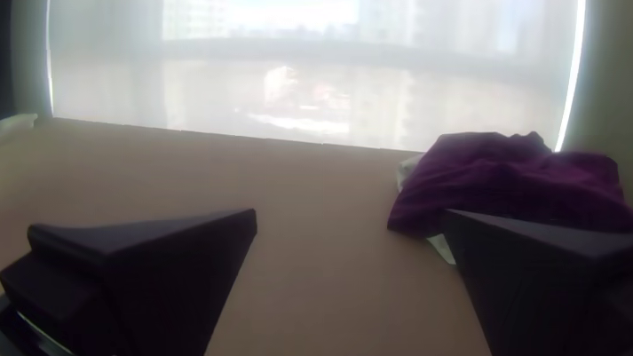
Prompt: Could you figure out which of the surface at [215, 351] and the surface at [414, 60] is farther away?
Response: The surface at [414, 60].

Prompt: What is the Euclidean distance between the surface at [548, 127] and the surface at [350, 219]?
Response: 67.6 cm.

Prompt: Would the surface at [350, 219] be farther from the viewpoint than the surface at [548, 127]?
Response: Nope.

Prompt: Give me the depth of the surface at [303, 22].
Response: 67.2 cm.

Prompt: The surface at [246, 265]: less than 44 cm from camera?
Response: Yep.

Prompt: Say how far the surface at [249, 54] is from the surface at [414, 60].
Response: 42.0 cm.

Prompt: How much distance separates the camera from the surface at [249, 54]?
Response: 73.6 cm.

